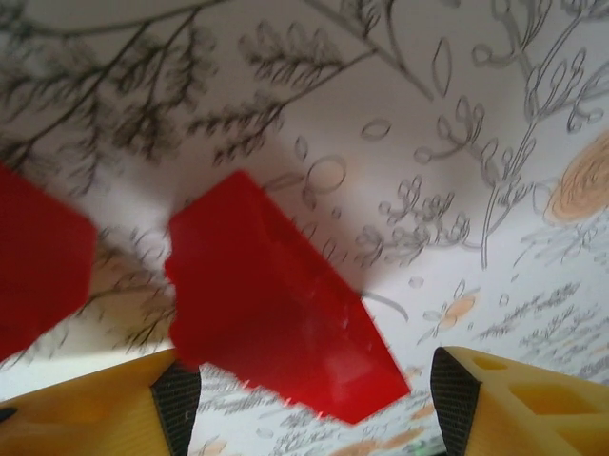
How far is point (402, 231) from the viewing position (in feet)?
0.33

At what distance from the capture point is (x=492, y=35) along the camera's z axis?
0.07 meters

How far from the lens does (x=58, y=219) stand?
6.2cm

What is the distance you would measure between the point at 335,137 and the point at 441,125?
2.5cm

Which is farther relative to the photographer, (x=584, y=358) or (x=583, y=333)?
(x=584, y=358)

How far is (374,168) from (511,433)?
55 millimetres

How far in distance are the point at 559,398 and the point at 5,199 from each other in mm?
99

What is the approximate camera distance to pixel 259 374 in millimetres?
66

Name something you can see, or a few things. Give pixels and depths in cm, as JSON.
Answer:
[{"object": "red brick", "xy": [277, 313], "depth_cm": 5.7}]

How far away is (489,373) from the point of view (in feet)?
0.24

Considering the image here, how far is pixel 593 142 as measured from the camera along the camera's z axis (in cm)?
10.4

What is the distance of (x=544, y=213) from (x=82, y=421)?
0.448 ft

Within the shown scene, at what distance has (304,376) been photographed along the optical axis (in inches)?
2.83

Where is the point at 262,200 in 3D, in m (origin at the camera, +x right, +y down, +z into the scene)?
(-0.009, -0.005, 0.073)

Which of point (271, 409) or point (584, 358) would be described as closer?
point (271, 409)

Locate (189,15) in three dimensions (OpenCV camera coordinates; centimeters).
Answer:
(-1.7, -3.1, 5.3)

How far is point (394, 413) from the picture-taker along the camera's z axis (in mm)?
201

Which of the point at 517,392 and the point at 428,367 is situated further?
the point at 428,367
